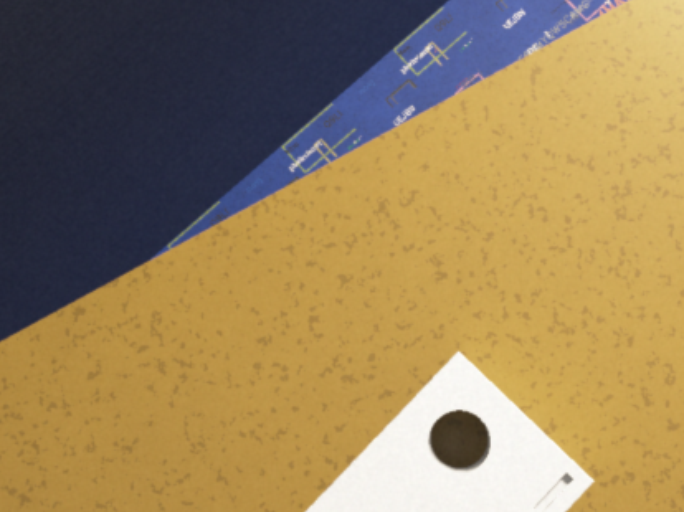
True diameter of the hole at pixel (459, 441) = 26 mm
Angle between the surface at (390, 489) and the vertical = 90 degrees
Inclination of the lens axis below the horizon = 80 degrees
